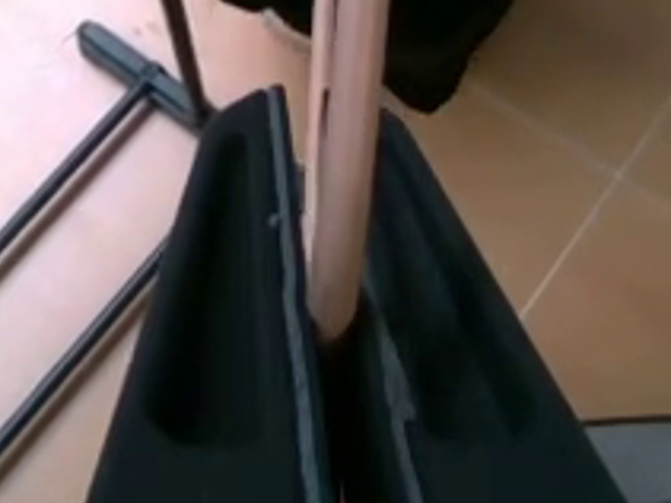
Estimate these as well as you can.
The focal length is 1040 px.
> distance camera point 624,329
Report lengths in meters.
1.194 meters
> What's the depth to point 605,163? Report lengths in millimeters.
1255 millimeters
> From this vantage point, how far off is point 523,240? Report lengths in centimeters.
122.3 centimeters
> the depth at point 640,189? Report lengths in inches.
49.2 inches
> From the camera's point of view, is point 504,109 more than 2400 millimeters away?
no
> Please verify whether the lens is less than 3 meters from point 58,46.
yes
